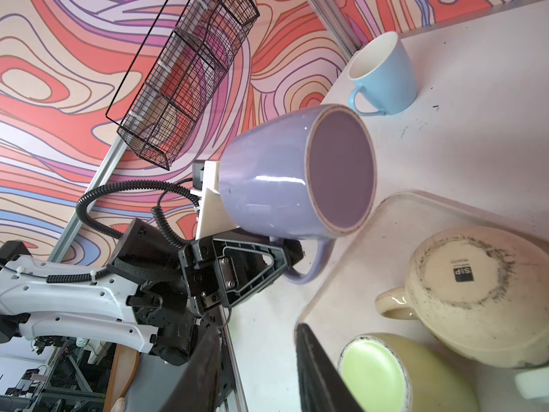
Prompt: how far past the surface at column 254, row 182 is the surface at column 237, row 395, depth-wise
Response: about 262 mm

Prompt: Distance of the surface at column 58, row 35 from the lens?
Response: about 442 mm

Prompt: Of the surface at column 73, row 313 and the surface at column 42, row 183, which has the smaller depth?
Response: the surface at column 73, row 313

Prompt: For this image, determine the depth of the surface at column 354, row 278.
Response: about 347 mm

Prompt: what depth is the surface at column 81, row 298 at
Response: about 282 mm

